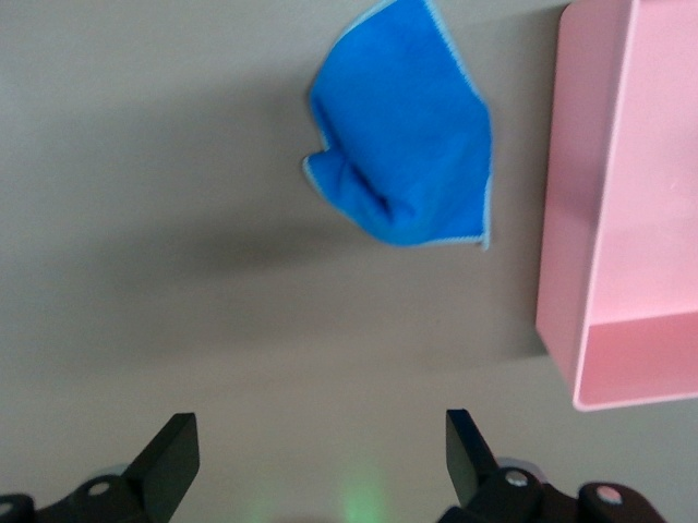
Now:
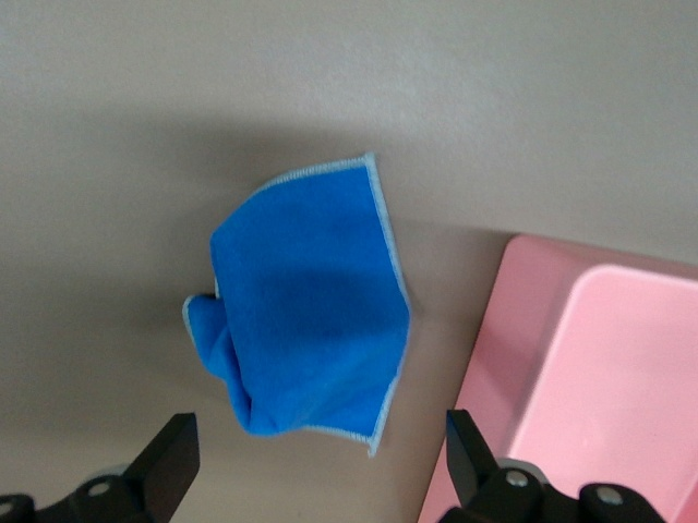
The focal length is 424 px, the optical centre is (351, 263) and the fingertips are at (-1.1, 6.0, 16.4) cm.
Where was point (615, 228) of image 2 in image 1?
out of view
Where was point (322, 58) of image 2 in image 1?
out of view
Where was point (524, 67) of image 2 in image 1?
out of view
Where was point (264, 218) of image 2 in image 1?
[348, 63]
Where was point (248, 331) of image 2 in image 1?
[368, 151]
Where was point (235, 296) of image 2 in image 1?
[348, 128]
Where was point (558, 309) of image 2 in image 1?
[622, 40]
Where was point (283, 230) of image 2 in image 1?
[366, 69]
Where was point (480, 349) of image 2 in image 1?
[557, 118]
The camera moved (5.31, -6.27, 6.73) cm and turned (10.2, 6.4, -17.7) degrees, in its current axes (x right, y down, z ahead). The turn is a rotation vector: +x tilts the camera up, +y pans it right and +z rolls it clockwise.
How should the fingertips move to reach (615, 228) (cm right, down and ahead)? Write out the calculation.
In image 1: out of view, so can't triangulate
Depth by eye ≈ 28.7 cm
Right of the camera ≈ 18.1 cm
Down from the camera ≈ -2.4 cm
From the fingertips = (right, down, depth) - fingertips = (18.1, -2.4, 28.7) - (-1.1, 6.0, 16.4) = (19.2, -8.4, 12.3) cm
Is that point where the fingertips would close? no
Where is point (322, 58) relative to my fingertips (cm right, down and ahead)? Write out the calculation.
In image 1: out of view, so can't triangulate
Depth by eye ≈ 25.1 cm
Right of the camera ≈ -1.8 cm
Down from the camera ≈ -12.3 cm
From the fingertips = (right, down, depth) - fingertips = (-1.8, -12.3, 25.1) - (-1.1, 6.0, 16.4) = (-0.7, -18.3, 8.7) cm
Is that point where the fingertips would close? no
